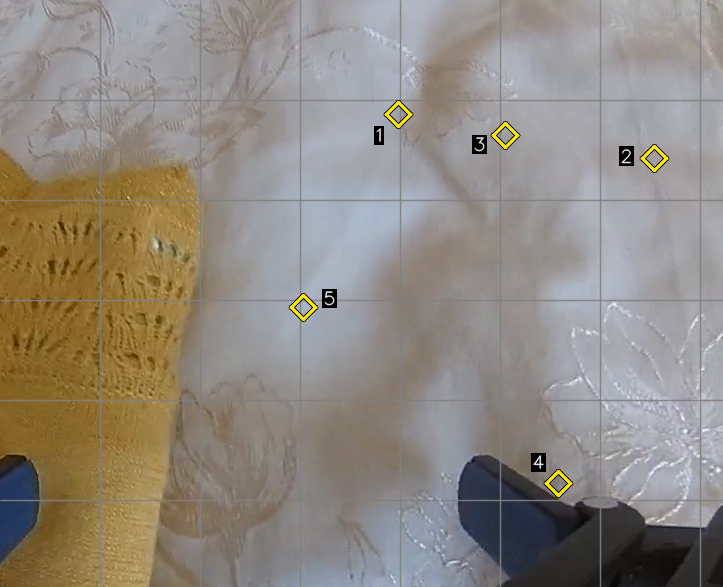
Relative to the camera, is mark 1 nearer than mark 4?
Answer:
No.
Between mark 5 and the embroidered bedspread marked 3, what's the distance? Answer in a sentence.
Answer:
That's roughly 8.4 cm.
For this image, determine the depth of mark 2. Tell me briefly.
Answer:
Somewhere near 19.0 cm.
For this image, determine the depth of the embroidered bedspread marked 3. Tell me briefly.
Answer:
19.8 cm from the camera.
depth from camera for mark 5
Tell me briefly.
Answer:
About 17.9 cm from the camera.
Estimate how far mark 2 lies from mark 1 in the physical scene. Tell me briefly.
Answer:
Estimated: 8.4 cm.
